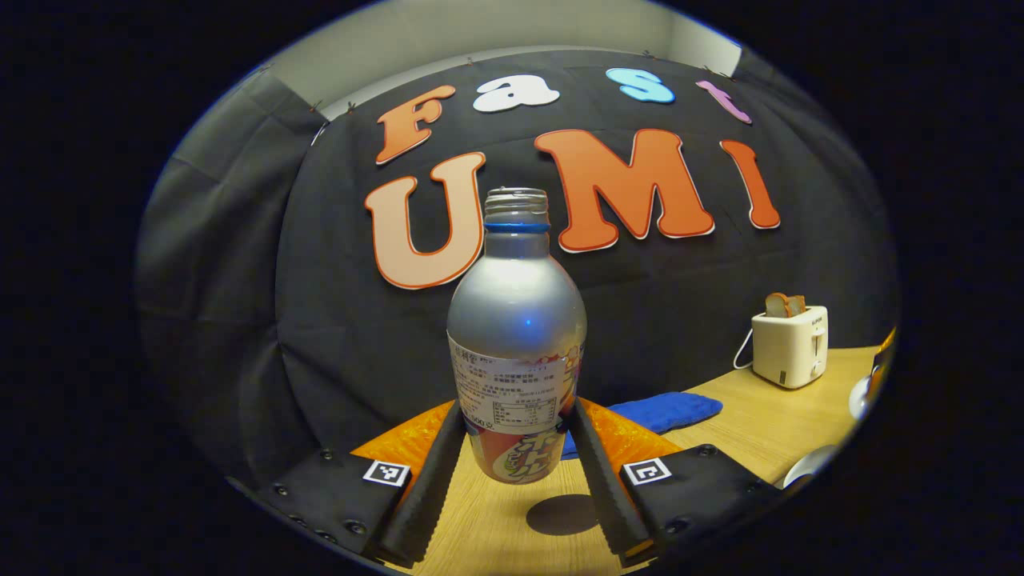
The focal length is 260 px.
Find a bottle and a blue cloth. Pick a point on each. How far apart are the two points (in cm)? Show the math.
Bottle: at (517, 314), depth ≈ 8.3 cm
Blue cloth: at (670, 410), depth ≈ 29.2 cm
Gap across the image ≈ 30.7 cm
Depth gap = 29.2 - 8.3 = 20.9 cm
Distance = √(gap across the image² + depth gap²) = √(30.7² + 20.9²) = 37.1 cm
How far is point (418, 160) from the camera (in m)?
0.45
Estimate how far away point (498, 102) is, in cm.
43.8
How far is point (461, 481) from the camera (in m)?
0.26
